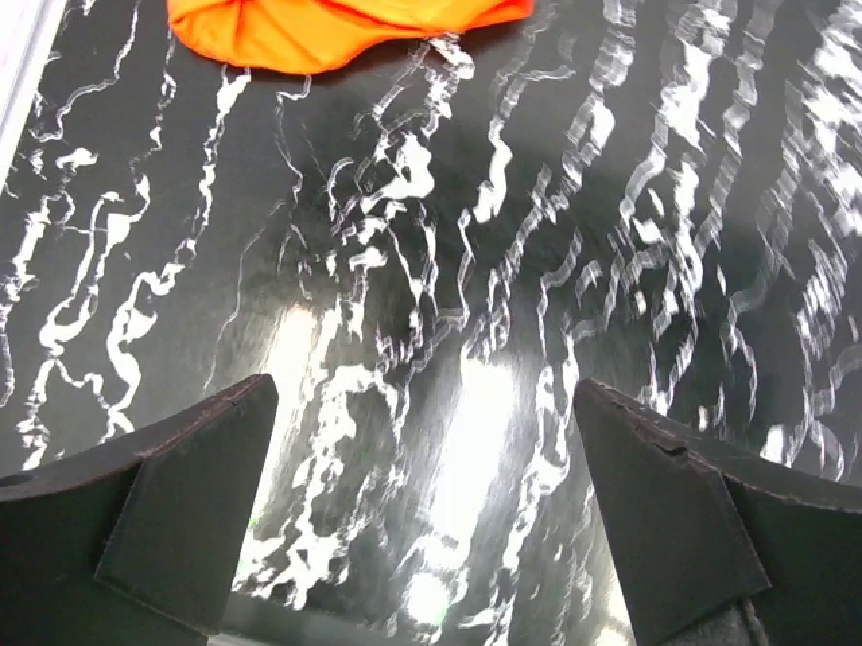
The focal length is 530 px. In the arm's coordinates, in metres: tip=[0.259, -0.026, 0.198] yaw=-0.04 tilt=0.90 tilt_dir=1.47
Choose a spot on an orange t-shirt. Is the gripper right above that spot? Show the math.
Orange t-shirt: pixel (325, 27)
Spot straight below the gripper: (405, 366)
Error right in the image: about -0.052 m
Error up in the image: about 0.206 m
Image right, in the arm's axes = (cos(yaw), sin(yaw)) = (cos(-0.04), sin(-0.04)) = (0.999, -0.040)
Image up, in the arm's axes = (-sin(yaw), cos(yaw)) = (0.040, 0.999)
Move = error right * image right + error up * image up = -0.052 * (0.999, -0.040) + 0.206 * (0.040, 0.999) = (-0.044, 0.208) m
Target = tip + move = (0.259, -0.026) + (-0.044, 0.208) = (0.215, 0.182) m
Distance to move = sqrt((-0.044)^2 + 0.208^2) = 0.213 m
Lined up (within 0.02 m)? 0.213 >= 0.02, so no
